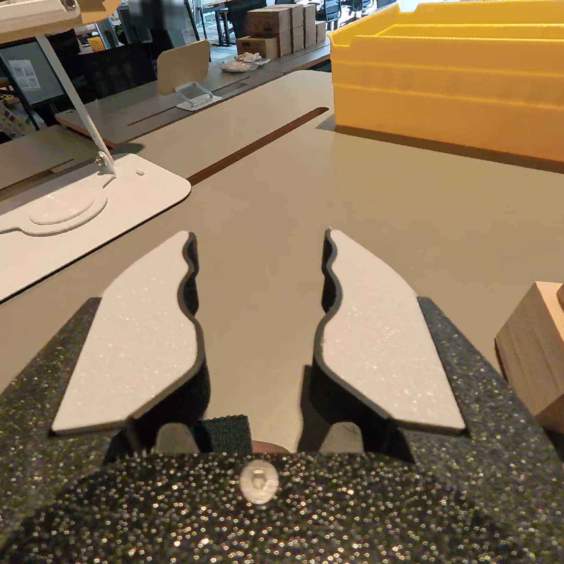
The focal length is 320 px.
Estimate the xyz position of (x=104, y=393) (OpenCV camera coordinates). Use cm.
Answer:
(-3.6, 2.2, 6.6)

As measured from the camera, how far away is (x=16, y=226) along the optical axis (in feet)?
0.967

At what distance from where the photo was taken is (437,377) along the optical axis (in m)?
0.075

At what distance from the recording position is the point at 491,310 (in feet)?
0.704

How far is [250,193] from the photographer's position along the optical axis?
0.326 m

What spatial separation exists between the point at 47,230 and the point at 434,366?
1.097 feet

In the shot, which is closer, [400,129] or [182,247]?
[182,247]

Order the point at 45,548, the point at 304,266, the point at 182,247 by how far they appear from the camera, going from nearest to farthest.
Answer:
the point at 45,548 → the point at 182,247 → the point at 304,266

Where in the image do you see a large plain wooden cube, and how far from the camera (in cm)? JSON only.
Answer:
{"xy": [545, 373], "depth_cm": 15.3}

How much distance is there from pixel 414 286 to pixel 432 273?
20 millimetres

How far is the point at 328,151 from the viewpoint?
0.377 metres

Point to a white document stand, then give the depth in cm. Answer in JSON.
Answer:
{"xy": [51, 223], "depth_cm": 29.1}

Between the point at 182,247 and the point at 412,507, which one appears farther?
the point at 182,247

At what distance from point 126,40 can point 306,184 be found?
3990 mm

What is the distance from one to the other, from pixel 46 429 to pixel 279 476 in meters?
0.044

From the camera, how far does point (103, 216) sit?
30.7 cm

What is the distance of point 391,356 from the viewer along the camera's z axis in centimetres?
7.9

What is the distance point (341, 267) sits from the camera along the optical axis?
0.107 meters

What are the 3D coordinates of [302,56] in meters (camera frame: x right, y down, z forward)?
(0.143, -1.649, 2.262)
